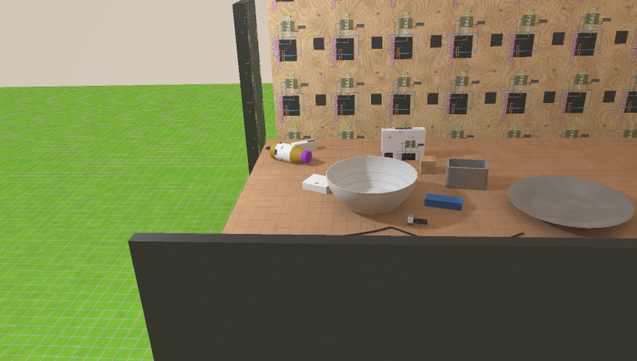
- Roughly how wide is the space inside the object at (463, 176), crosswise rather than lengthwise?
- about 4.5 centimeters
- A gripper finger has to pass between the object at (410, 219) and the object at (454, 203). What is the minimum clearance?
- about 7.1 centimeters
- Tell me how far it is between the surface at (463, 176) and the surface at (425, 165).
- about 10.6 centimeters
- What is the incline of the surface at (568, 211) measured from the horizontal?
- about 0°
